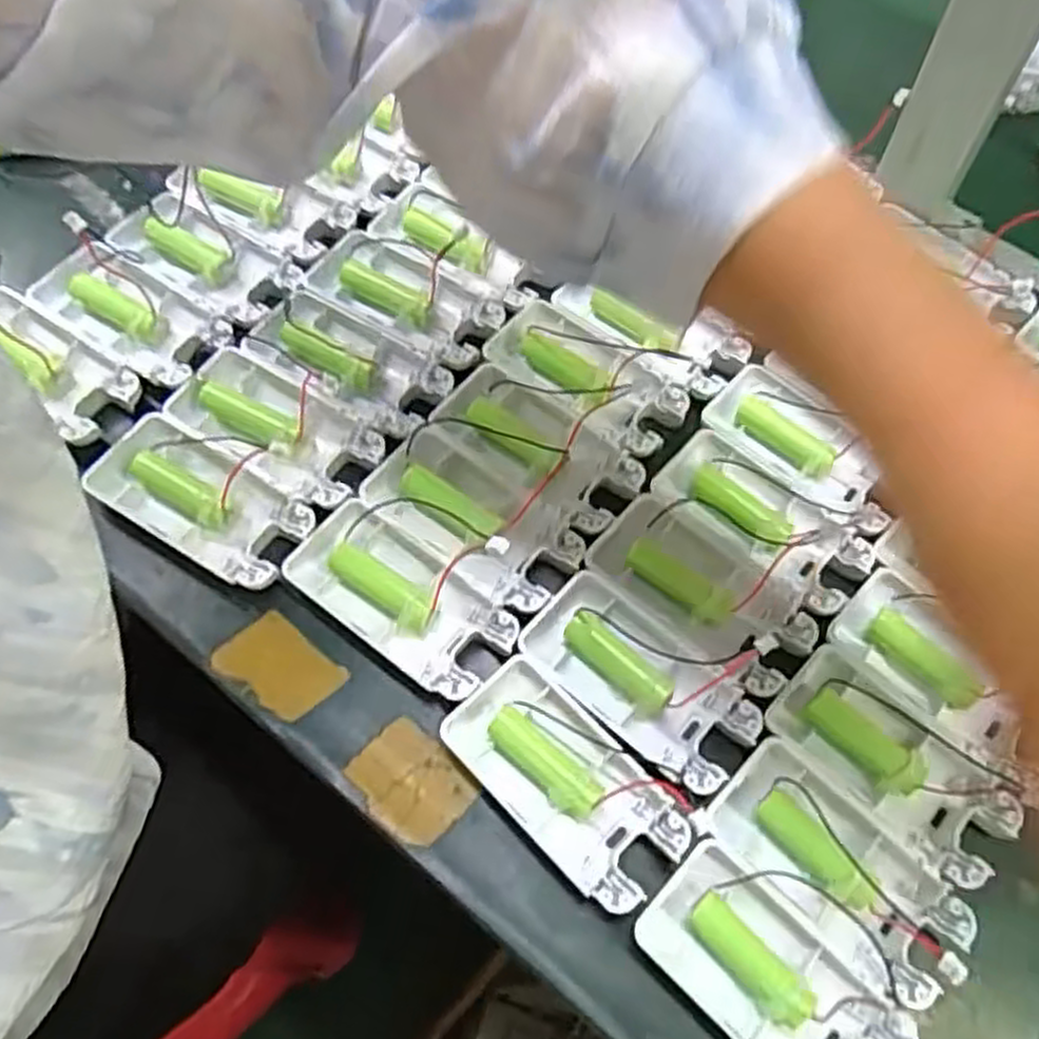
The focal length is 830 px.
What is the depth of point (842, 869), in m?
0.293
